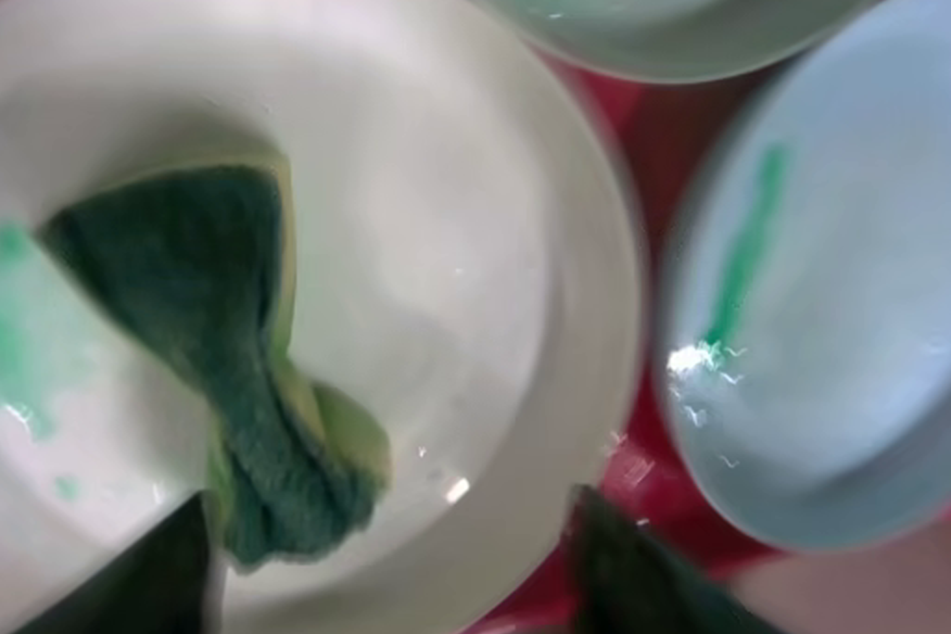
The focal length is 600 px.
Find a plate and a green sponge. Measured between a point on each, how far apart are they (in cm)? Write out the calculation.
Plate: pixel (106, 75), depth ≈ 12.6 cm
Green sponge: pixel (171, 247), depth ≈ 11.2 cm
Offset in the image plane ≈ 4.2 cm
Depth offset = 12.6 - 11.2 = 1.4 cm
Distance = sqrt(offset in the image plane^2 + depth offset^2) = sqrt(4.2^2 + 1.4^2) = 4.4 cm
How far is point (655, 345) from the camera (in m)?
0.183
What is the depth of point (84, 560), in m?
0.153
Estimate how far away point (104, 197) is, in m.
0.111
